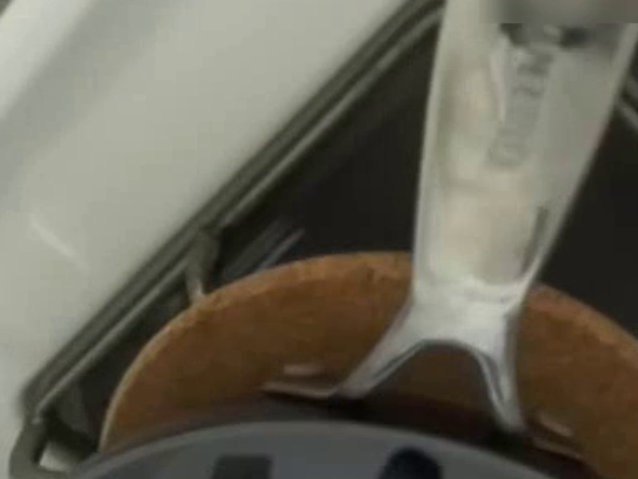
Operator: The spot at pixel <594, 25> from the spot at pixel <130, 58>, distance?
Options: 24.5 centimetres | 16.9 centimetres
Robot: 16.9 centimetres
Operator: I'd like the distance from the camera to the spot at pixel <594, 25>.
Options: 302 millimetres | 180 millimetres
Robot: 180 millimetres
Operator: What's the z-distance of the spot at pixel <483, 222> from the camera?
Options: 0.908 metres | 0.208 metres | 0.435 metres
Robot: 0.208 metres
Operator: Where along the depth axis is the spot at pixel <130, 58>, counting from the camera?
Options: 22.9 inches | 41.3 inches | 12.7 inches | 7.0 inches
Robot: 12.7 inches
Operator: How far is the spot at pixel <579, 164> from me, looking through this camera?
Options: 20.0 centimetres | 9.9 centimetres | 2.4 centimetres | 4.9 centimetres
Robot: 20.0 centimetres
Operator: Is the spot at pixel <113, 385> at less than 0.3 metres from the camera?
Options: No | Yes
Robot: No
